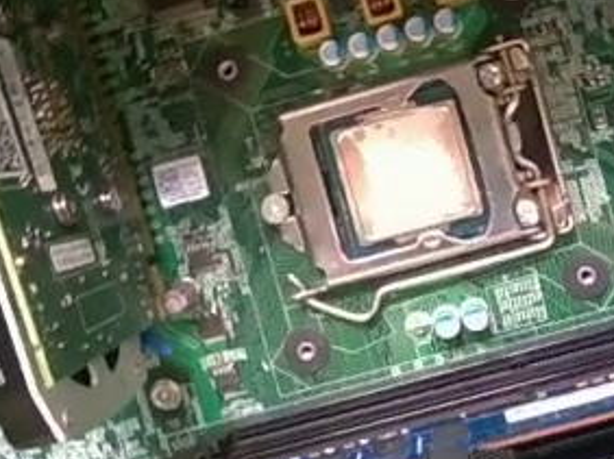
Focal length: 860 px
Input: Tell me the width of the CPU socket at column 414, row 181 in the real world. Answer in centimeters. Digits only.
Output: 5.1
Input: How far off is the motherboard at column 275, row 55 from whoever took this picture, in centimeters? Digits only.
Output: 22.1
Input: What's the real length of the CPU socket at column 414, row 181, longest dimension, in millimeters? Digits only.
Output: 73
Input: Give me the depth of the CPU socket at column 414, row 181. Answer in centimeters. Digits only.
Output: 21.7
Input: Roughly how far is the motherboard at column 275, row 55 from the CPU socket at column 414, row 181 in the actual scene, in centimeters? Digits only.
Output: 4.8
